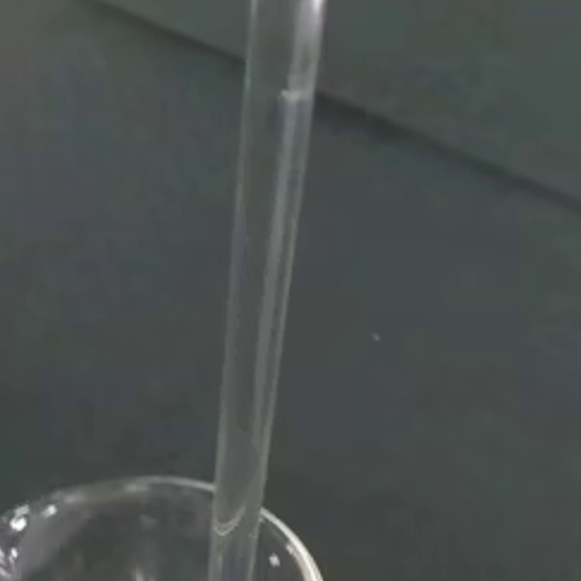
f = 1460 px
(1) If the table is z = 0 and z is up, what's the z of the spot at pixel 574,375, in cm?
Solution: 0 cm.
